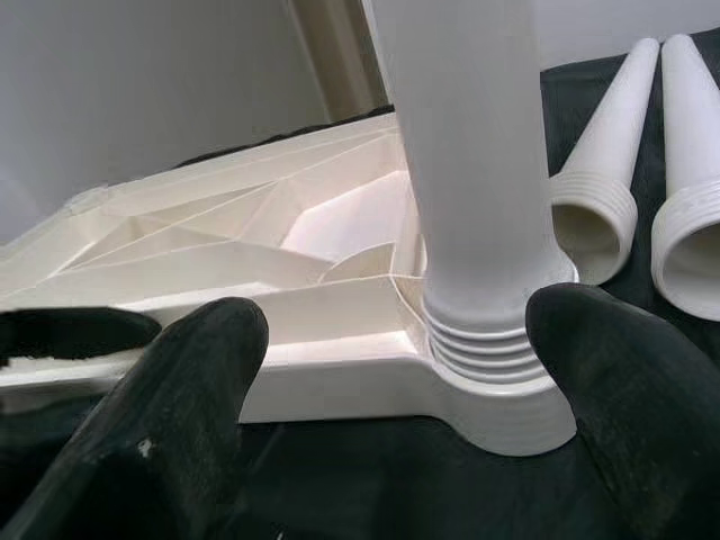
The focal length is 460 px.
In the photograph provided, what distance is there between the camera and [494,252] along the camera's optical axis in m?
0.12

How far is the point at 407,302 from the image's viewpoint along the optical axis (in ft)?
0.56

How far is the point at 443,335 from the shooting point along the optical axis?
0.15 m

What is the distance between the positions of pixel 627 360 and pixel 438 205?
0.07m

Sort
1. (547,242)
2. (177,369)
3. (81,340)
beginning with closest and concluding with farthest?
(177,369) → (547,242) → (81,340)

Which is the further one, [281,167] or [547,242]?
[281,167]

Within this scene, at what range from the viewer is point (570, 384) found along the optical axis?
0.277 ft

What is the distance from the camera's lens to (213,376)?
71mm

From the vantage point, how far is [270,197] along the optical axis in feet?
1.13

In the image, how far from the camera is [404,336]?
0.564 ft

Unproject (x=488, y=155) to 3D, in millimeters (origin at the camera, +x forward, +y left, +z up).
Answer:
(110, -31, 26)

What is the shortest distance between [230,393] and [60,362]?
17.3 cm

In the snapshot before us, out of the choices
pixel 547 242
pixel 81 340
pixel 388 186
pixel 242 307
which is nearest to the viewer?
pixel 242 307

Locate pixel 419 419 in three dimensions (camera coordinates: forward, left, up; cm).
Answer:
(17.3, -2.3, -5.9)

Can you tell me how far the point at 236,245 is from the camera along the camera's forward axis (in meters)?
0.25

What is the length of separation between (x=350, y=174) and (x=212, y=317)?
0.27 meters

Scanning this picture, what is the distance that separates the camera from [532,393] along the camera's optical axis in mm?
134

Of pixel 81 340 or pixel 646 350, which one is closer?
pixel 646 350

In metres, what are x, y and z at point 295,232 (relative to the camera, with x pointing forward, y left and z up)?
(0.322, 0.045, 0.023)

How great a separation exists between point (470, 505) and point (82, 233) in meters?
0.41

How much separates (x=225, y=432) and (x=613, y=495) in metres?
0.06

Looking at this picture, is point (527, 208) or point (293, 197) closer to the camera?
point (527, 208)

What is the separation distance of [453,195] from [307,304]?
0.09 m
